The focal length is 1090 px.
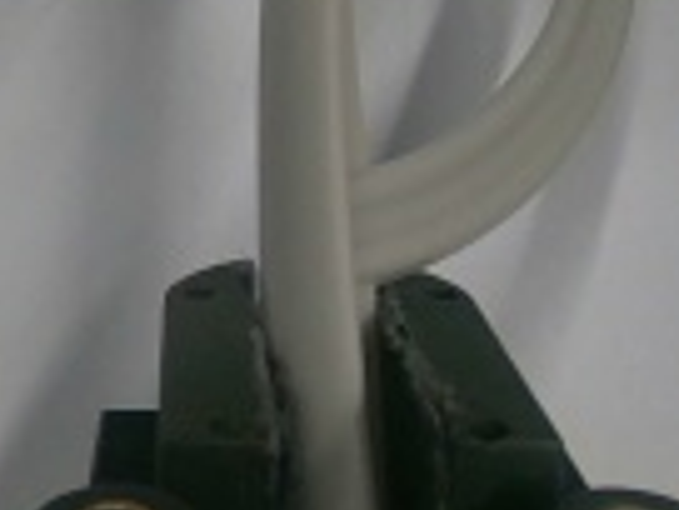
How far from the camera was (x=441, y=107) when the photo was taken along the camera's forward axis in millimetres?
150

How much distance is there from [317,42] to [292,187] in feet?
0.045

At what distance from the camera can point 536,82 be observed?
11.2 cm

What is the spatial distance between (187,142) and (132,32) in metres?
0.019

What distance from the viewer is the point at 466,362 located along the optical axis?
85 mm

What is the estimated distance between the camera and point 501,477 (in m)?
0.075

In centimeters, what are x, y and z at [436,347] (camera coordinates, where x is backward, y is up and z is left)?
(-8.7, -0.7, -0.7)

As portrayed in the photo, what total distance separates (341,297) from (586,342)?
59mm

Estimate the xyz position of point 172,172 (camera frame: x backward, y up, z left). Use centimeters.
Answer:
(-13.9, 1.1, 2.2)

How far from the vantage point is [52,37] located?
0.145 meters

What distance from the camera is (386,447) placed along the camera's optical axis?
86 millimetres

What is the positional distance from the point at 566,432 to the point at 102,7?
83 mm

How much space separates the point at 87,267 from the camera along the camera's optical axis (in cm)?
13.1

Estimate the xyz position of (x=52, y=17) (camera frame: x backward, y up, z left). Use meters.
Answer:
(-0.146, 0.032, 0.040)

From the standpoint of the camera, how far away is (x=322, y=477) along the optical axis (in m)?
0.084

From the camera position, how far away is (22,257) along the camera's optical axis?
0.130 metres
